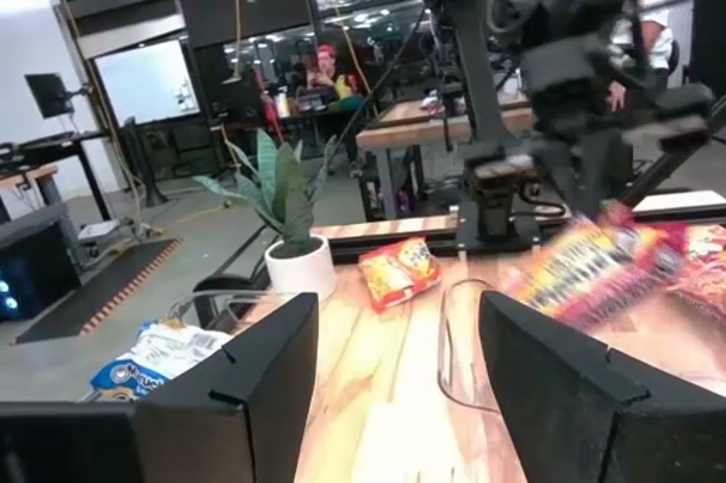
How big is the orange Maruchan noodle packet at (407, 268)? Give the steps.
True size ~ 10.7 cm
Opposite edges: (368, 284), (434, 258)
Apparent size = sqrt((434 - 368)**2 + (284 - 258)**2) = 71 px
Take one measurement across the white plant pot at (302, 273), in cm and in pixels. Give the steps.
True size ~ 9.7 cm
Opposite edges: (269, 276), (333, 265)
Apparent size = sqrt((333 - 269)**2 + (276 - 265)**2) = 65 px
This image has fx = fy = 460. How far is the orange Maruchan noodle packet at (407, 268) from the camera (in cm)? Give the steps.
Distance from the camera = focal length * true size / apparent size = 460 * 10.7 / 71 = 69.3 cm
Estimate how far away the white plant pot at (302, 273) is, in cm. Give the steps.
Distance from the camera = focal length * true size / apparent size = 460 * 9.7 / 65 = 68.6 cm
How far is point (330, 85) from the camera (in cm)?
443.8
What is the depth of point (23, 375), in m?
2.198
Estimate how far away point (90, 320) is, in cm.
266.3
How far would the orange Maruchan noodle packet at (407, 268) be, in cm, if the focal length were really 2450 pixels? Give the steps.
Distance from the camera = focal length * true size / apparent size = 2450 * 10.7 / 71 = 369.2 cm
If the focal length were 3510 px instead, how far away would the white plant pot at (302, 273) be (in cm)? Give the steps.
Distance from the camera = focal length * true size / apparent size = 3510 * 9.7 / 65 = 523.8 cm
